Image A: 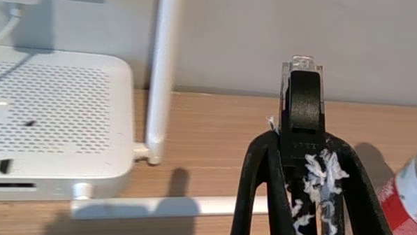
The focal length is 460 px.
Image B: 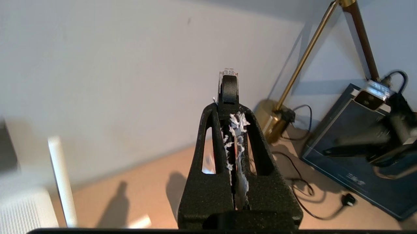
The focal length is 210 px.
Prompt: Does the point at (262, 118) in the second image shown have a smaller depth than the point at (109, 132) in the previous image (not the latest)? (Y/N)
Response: N

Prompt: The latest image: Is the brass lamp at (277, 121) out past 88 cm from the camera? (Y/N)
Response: N

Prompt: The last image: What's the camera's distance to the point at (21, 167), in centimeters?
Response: 29.7 cm

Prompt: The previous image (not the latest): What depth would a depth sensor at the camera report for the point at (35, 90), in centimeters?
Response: 35.6 cm

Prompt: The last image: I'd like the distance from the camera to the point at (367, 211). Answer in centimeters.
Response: 57.3 cm

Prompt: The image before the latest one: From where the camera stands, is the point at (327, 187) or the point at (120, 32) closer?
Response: the point at (327, 187)

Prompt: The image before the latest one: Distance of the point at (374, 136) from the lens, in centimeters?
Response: 44.5 cm

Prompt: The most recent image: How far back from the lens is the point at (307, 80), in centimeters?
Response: 75.2 cm

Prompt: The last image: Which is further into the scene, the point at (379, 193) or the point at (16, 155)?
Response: the point at (379, 193)

